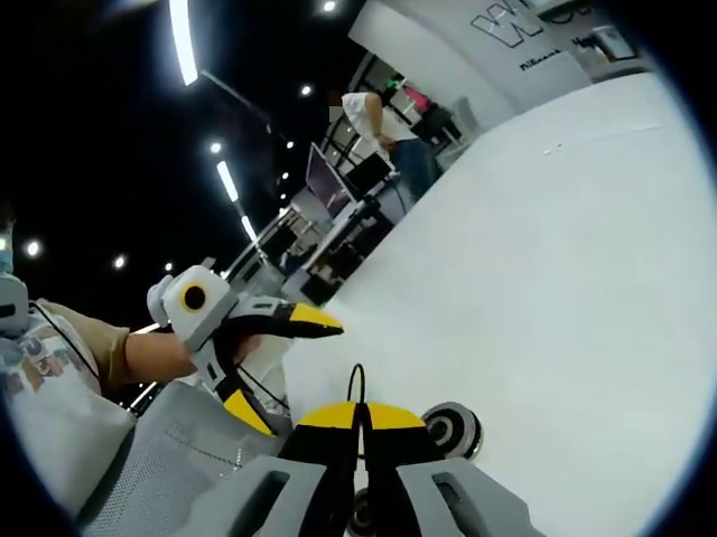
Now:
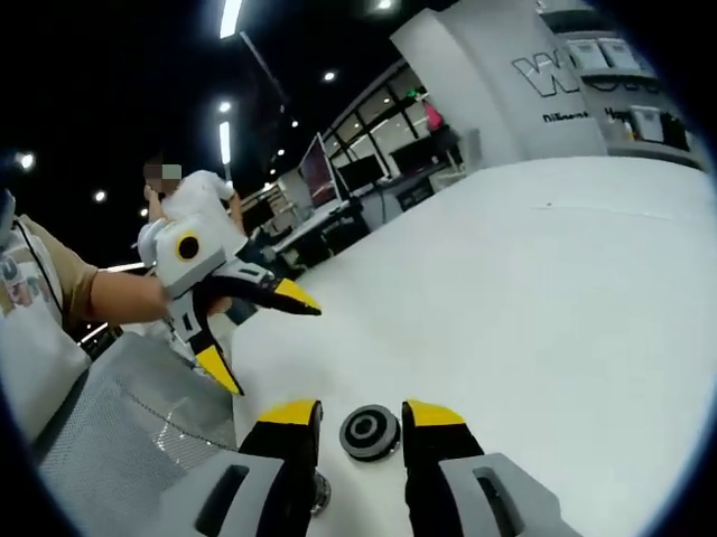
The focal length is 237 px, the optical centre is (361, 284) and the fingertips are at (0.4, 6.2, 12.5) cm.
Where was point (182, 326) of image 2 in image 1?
[207, 376]
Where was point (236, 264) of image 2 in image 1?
[249, 301]
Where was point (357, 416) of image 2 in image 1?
[430, 419]
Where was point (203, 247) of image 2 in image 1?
[209, 294]
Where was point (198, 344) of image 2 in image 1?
[225, 390]
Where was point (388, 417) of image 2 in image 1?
[464, 416]
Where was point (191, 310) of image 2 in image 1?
[214, 358]
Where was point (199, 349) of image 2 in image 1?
[226, 396]
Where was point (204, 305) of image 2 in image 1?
[230, 349]
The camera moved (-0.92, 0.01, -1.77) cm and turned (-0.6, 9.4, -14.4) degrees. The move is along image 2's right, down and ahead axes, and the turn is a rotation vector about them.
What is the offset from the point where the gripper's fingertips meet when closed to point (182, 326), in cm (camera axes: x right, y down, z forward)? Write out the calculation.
Same point in image 1: (207, 376)
Lens distortion: too large to triangulate
Depth ≈ 16.7 cm
Right of the camera ≈ -16.2 cm
Down from the camera ≈ 3.8 cm
From the fingertips = (right, down, depth) − fingertips = (-16.2, 3.8, 16.7) − (0.4, 6.2, 12.5) = (-16.6, -2.4, 4.2) cm
Between the fingers? no
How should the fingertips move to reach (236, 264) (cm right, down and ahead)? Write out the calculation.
Same point in image 1: (249, 301)
Lens distortion: too large to triangulate
Depth ≈ 22.0 cm
Right of the camera ≈ -12.8 cm
Down from the camera ≈ -2.0 cm
From the fingertips = (right, down, depth) − fingertips = (-12.8, -2.0, 22.0) − (0.4, 6.2, 12.5) = (-13.2, -8.2, 9.5) cm
Between the fingers? no
